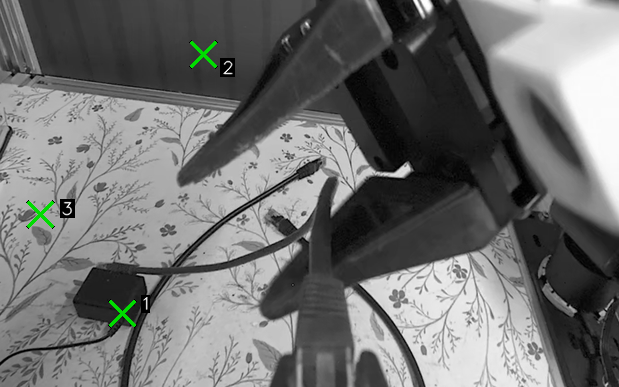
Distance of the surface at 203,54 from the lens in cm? 67.6
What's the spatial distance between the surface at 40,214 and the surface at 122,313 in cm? 17.2
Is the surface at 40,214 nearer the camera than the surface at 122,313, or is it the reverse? surface at 122,313
